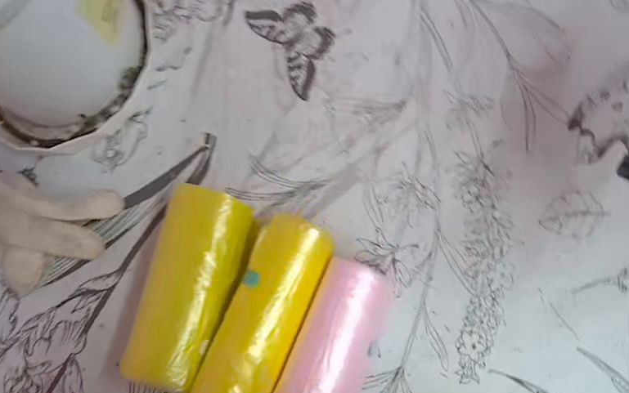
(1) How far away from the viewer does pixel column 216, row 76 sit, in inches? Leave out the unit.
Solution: 18.5
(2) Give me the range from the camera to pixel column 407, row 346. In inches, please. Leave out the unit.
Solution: 15.0
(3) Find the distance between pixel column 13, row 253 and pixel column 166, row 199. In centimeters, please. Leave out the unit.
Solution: 11.3
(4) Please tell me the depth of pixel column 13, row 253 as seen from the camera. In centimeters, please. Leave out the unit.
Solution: 43.2
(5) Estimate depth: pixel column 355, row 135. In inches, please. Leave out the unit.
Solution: 17.1
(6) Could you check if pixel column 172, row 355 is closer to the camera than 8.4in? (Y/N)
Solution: N.
